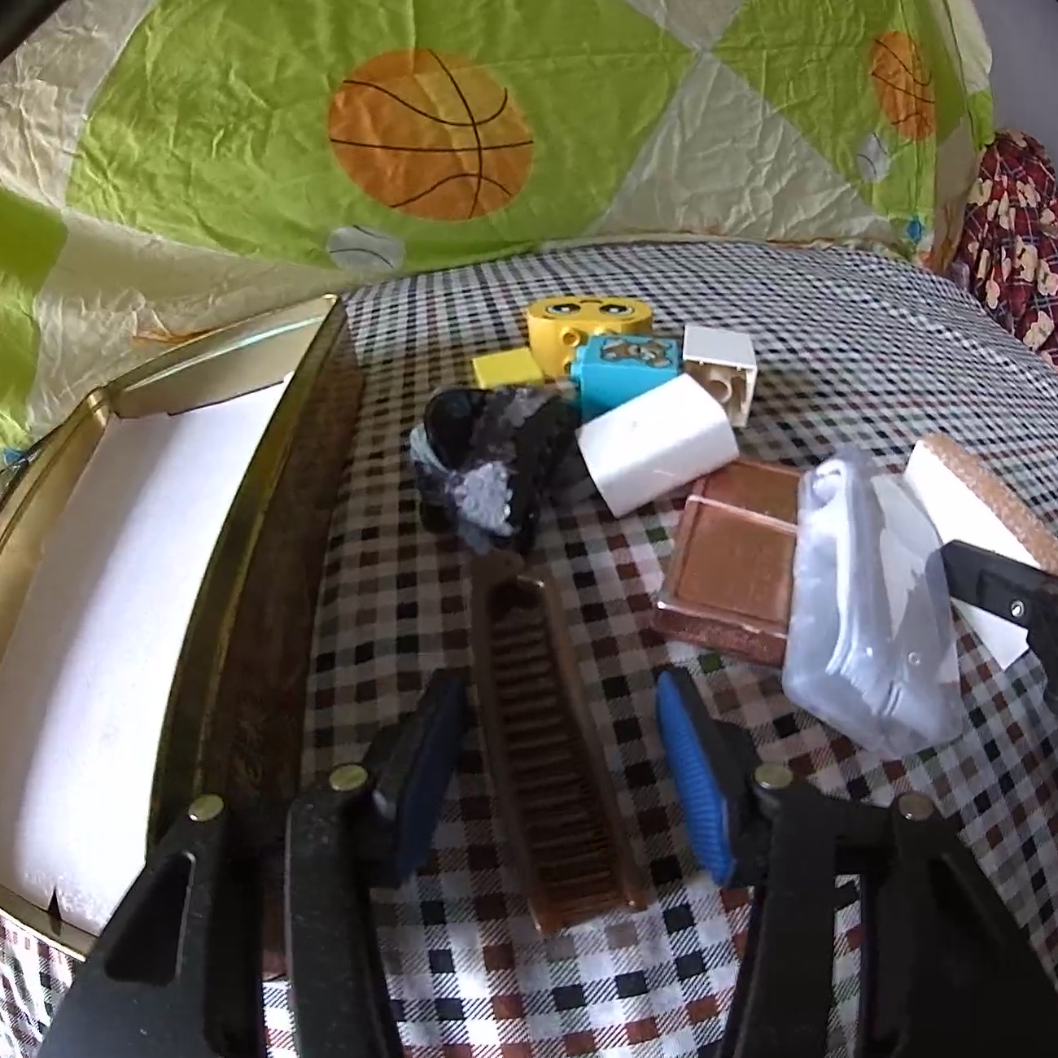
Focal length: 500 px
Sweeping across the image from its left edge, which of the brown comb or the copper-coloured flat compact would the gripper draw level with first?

the brown comb

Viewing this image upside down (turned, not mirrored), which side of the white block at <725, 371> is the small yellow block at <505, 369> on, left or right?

right

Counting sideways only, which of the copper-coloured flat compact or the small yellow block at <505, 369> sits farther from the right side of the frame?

the small yellow block

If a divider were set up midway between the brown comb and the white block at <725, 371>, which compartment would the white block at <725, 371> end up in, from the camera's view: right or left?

right

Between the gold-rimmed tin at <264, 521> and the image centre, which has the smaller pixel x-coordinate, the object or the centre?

the object

